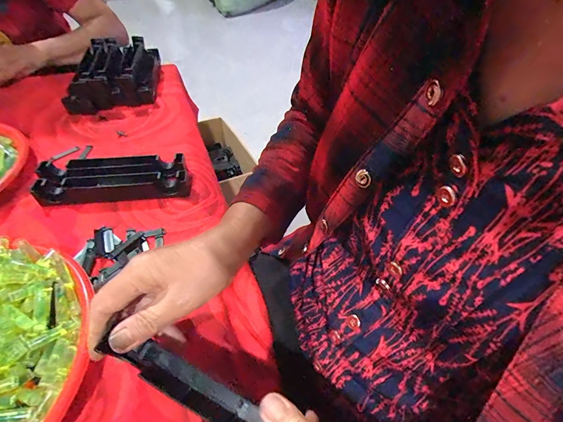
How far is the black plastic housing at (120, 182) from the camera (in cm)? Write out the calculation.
Endpoints: (30, 188), (190, 178)
Physical size ≈ 22.5 cm
Apparent size = √((190 − 30)² + (188 − 178)²) = 160 px
Focal length ≈ 320 px
Distance from the camera = focal length × physical size / apparent size = 320 × 22.5 / 160 = 45.0 cm
